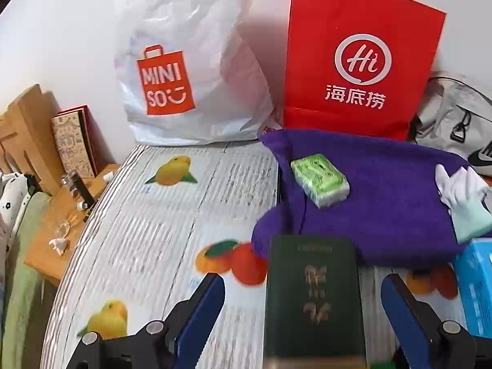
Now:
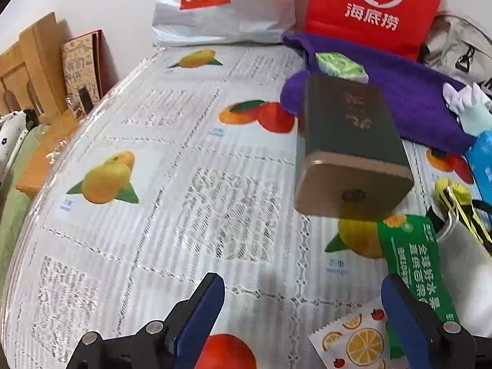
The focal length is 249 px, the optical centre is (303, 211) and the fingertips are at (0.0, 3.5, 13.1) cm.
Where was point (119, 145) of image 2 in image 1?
[111, 290]
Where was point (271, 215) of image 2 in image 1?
out of view
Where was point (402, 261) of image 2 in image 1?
out of view
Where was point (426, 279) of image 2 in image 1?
out of view
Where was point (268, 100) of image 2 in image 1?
[241, 240]
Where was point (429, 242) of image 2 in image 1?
out of view
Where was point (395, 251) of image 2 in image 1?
out of view
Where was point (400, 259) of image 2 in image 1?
out of view
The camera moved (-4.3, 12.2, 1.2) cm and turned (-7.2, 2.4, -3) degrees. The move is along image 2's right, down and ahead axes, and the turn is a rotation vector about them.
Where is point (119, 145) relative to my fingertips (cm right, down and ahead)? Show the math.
Match in image 1: (111, 290)
Lens distortion: too large to triangulate
Estimated depth ≈ 20.1 cm
Right of the camera ≈ -19.0 cm
Down from the camera ≈ -6.9 cm
From the fingertips = (right, down, depth) - fingertips = (-19.0, -6.9, 20.1) - (0.0, 3.5, 13.1) = (-19.0, -10.4, 7.0) cm
Between the fingers? no
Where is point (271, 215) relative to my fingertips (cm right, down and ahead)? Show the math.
Match in image 1: out of view, so can't triangulate
Estimated depth ≈ 19.4 cm
Right of the camera = (x - centre x) · depth / focal length = (271 - 303) · 19.4 / 249 = -2.5 cm
Down from the camera = (y - centre y) · depth / focal length = (215 - 211) · 19.4 / 249 = 0.3 cm
From the fingertips = (right, down, depth) - fingertips = (-2.5, 0.3, 19.4) - (0.0, 3.5, 13.1) = (-2.5, -3.2, 6.3) cm
Between the fingers? no
